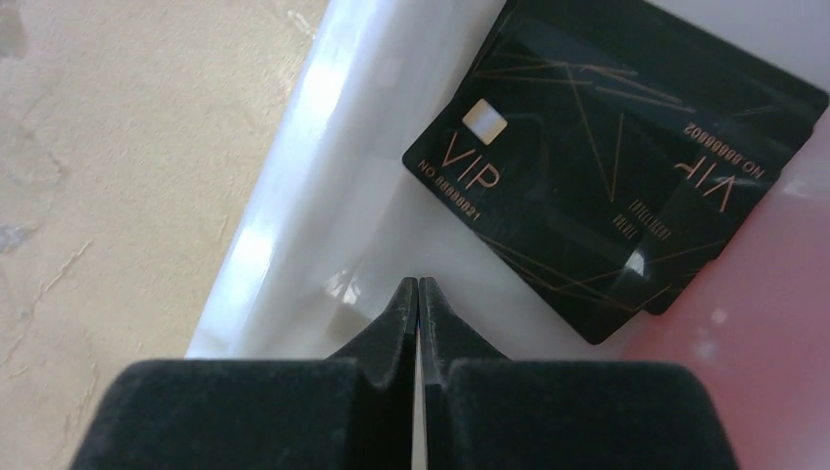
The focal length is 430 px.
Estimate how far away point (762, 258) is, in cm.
13.1
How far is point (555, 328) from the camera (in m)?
0.15
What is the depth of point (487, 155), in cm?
13.5
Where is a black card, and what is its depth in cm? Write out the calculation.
Pixel: (612, 141)
Edges: (484, 47), (731, 236)
Size in pixels = √((731 − 484)² + (236 − 47)²) = 311 px
True size ≈ 9.4 cm
Depth = focal length × true size ÷ size in pixels = 430 × 9.4 ÷ 311 = 13.0 cm
